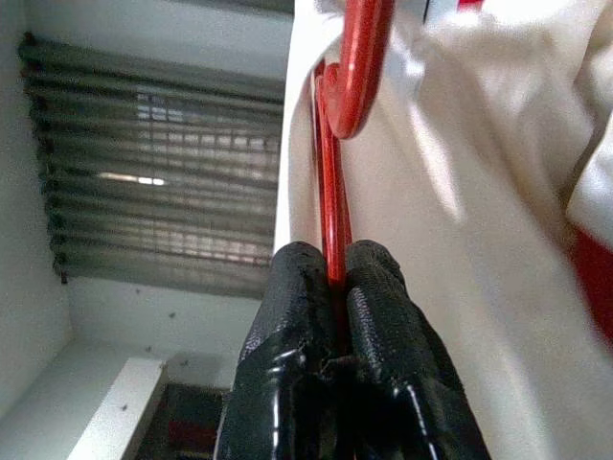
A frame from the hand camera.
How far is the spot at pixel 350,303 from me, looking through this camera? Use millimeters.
It's 72 mm away.

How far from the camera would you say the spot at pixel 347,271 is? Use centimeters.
Roughly 8.0 cm from the viewpoint.

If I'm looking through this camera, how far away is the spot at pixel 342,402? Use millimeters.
Looks like 60 mm.

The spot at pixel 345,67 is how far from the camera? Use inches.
Its depth is about 2.4 in.

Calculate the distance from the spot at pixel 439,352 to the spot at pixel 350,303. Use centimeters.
approx 1.7 cm

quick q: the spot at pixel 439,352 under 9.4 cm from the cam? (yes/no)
Yes

